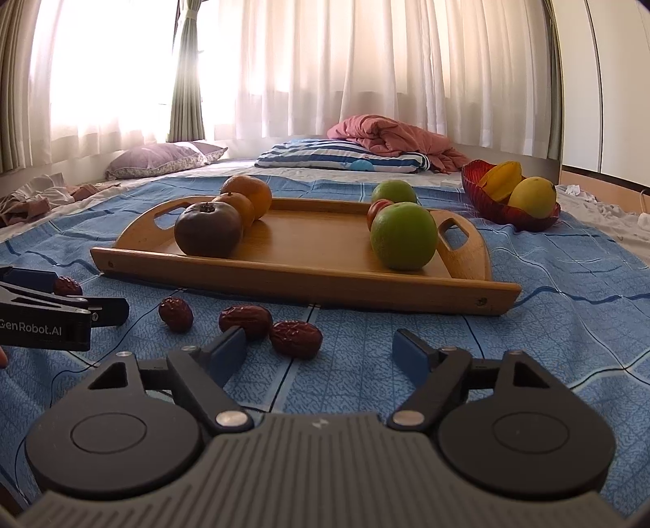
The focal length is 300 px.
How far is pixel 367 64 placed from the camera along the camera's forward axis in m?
1.432

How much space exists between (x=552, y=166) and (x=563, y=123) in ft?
1.018

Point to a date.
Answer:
(296, 339)

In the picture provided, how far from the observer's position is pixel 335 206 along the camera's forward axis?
0.426 m

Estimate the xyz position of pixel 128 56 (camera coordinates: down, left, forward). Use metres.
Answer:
(-1.094, 1.042, 1.115)

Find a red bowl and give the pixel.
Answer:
(472, 182)

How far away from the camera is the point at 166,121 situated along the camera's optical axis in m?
1.482

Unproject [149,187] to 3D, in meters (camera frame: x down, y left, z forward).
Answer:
(-0.162, 0.393, 0.603)

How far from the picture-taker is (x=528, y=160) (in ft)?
4.689

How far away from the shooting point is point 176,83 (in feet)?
4.556

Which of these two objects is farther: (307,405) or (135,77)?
(135,77)

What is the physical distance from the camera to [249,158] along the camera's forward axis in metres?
1.733

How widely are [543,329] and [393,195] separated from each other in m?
0.232

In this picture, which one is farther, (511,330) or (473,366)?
(511,330)

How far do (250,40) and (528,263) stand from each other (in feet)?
6.162

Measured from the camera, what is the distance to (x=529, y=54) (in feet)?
3.853

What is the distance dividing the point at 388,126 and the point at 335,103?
2.069ft

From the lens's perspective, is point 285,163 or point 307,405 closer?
point 307,405

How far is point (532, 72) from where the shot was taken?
47.78 inches
